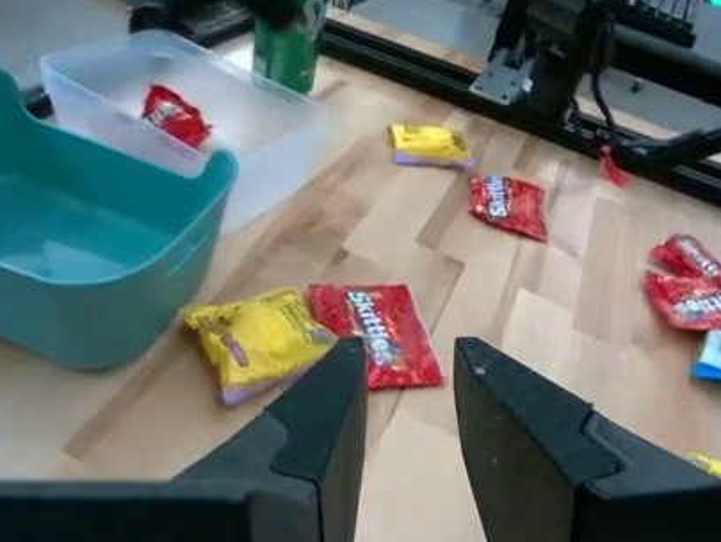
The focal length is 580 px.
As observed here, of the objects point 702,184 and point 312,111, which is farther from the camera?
point 702,184

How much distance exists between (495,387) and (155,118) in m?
0.42

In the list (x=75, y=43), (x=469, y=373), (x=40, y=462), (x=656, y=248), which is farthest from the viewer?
(x=75, y=43)

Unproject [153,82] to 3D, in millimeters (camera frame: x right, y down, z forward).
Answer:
(-182, -165, 502)

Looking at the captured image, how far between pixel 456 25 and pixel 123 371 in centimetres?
370.1

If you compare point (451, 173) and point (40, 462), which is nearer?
point (40, 462)

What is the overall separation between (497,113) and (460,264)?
0.29m

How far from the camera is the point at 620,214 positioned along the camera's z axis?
1.828 ft

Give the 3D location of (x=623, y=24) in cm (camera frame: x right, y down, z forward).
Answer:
(40.2, -37.7, 86.9)

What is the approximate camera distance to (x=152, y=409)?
0.965 feet

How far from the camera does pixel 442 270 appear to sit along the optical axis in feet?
1.42

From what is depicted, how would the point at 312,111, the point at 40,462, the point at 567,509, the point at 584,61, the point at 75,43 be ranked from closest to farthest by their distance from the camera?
the point at 567,509
the point at 40,462
the point at 312,111
the point at 584,61
the point at 75,43

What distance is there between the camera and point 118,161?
1.217 ft

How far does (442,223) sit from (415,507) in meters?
0.25

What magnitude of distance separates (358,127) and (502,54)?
31.3 cm

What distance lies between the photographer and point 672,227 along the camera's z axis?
56.1cm

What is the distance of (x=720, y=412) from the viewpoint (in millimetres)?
380

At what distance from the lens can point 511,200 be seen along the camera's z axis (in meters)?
0.51

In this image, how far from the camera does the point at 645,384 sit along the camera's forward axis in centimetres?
38.5

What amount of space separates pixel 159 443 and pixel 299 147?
0.23m

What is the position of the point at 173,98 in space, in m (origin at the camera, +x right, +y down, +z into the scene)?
(-0.148, -0.136, 0.454)

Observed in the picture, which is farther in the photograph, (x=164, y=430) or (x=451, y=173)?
(x=451, y=173)

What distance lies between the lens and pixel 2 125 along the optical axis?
37.5cm
